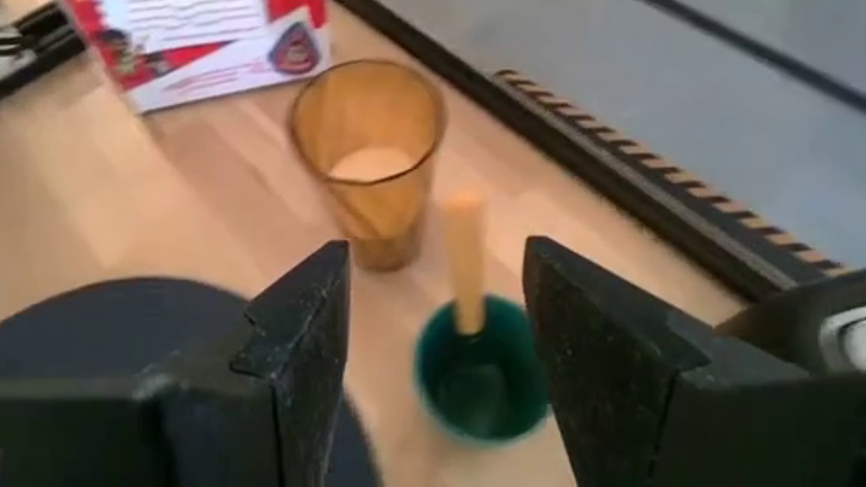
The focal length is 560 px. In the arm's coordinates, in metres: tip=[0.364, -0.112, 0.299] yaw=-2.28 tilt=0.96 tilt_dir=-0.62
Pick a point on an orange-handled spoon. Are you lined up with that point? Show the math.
Orange-handled spoon: at (466, 266)
Going straight down, the gripper lands at: (450, 467)
Error right in the image ≈ 0.015 m
Error up in the image ≈ 0.080 m
Image right, in the arm's axes = (cos(yaw), sin(yaw)) = (cos(-2.28), sin(-2.28)) = (-0.651, -0.759)
Image up, in the arm's axes = (-sin(yaw), cos(yaw)) = (0.759, -0.651)
Move = error right × image right + error up × image up = 0.015 × (-0.651, -0.759) + 0.080 × (0.759, -0.651) = (0.051, -0.063) m
New position = tip + move = (0.364, -0.112) + (0.051, -0.063) = (0.415, -0.175) m
Distance to move = √(0.051² + (-0.063)²) = 0.081 m
Lined up (within 0.02 m)? 0.081 ≥ 0.02, so no
